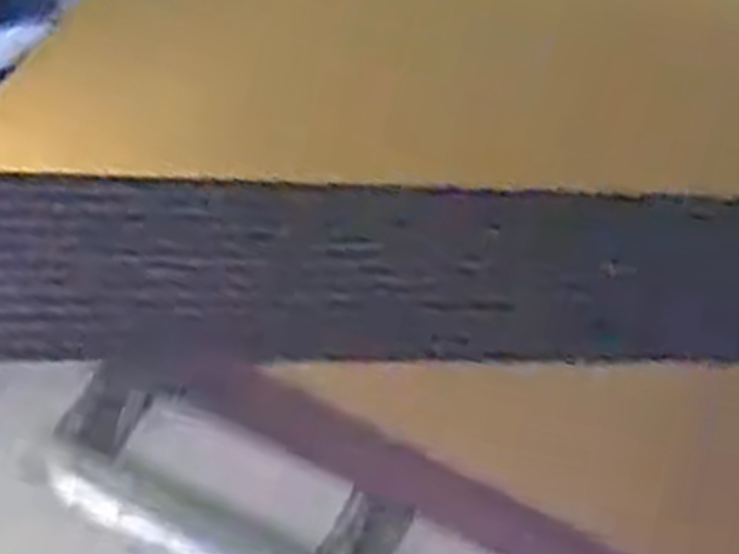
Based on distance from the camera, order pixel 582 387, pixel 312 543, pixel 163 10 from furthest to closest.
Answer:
pixel 582 387, pixel 163 10, pixel 312 543

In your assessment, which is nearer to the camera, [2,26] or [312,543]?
[312,543]

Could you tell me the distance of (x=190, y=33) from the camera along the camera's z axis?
0.749 m

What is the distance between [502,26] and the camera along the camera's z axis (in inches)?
30.09

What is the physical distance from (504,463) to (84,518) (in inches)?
10.28

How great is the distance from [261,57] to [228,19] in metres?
0.027

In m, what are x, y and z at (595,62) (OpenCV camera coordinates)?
(0.124, -0.117, 0.765)

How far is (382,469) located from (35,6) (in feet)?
1.186

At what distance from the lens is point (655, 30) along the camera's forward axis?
29.66 inches

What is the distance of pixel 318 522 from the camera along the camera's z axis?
0.674 meters

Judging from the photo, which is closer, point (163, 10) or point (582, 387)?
point (163, 10)

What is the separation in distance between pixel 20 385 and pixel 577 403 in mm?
312

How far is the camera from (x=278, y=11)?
0.754m

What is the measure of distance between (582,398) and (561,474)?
48 mm

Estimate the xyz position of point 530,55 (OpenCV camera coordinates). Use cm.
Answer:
(8.8, -12.1, 76.8)

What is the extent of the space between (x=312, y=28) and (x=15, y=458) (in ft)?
0.881

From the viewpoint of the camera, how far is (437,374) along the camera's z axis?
0.847m

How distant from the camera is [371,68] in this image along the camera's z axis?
0.770 metres

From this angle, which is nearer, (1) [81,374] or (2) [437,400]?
(1) [81,374]

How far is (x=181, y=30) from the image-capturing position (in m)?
0.748

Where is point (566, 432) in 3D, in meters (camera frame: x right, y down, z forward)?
(0.114, 0.090, 0.823)

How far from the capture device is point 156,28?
2.453ft

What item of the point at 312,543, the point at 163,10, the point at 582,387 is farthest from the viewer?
the point at 582,387
